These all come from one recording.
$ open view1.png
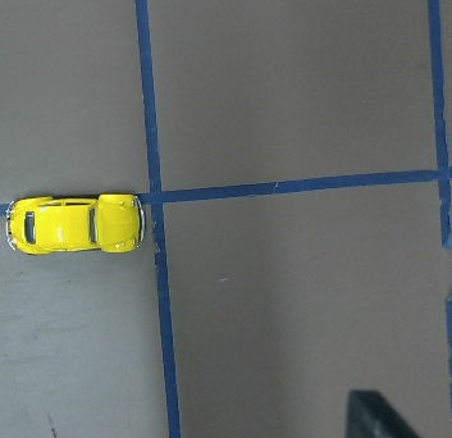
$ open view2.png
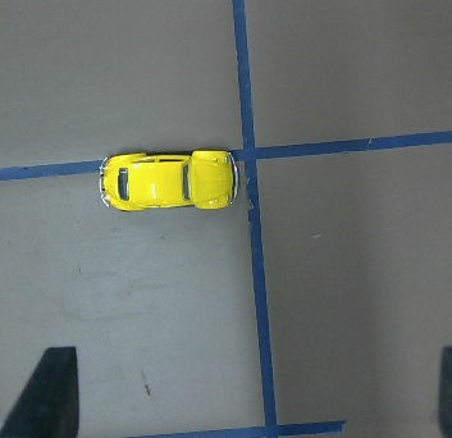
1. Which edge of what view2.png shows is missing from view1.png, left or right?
Left.
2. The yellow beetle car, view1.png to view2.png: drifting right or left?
Right.
